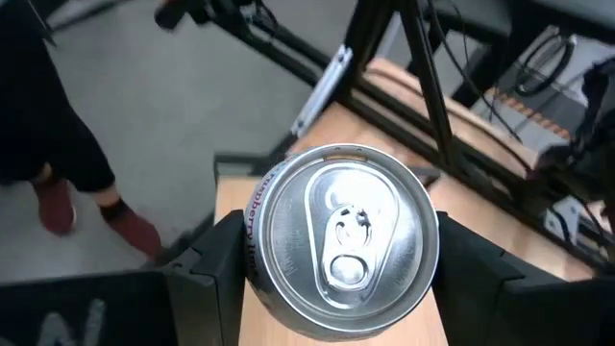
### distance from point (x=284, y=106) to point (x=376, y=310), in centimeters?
161.2cm

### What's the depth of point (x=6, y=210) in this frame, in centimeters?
110.3cm

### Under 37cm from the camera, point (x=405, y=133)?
No

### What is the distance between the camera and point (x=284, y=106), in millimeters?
1640mm

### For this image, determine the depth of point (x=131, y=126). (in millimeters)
1391mm

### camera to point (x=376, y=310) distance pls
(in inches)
3.4in

